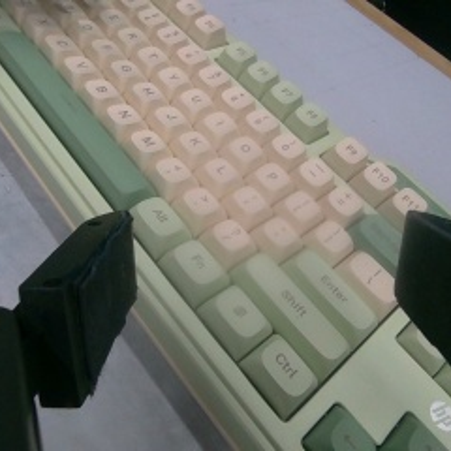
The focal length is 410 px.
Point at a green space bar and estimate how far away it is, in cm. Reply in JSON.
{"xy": [113, 173], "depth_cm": 16.2}
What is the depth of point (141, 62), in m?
0.211
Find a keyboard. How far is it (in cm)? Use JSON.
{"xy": [158, 124], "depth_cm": 18.7}
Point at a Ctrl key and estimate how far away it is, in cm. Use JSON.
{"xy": [277, 371], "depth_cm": 13.2}
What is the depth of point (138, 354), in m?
0.151
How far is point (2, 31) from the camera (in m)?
0.198
